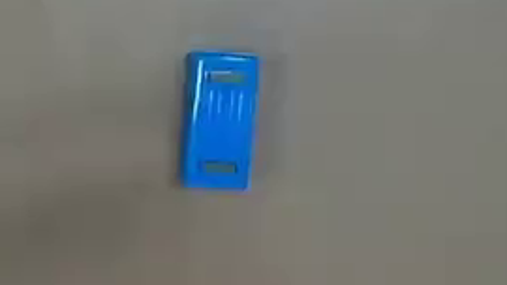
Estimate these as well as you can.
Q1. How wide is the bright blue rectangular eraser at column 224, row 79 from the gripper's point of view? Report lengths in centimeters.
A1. 5

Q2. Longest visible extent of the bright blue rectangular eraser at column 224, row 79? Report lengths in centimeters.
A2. 11

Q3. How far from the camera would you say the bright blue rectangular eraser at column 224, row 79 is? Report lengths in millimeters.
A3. 563

